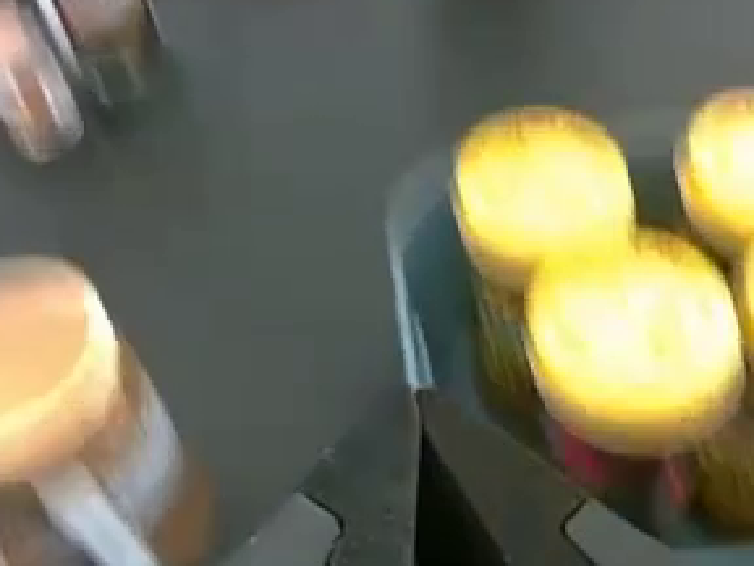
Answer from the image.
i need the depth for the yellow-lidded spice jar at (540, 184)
24.1 centimetres
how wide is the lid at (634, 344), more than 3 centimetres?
Yep
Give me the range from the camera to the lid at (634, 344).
20.3 centimetres
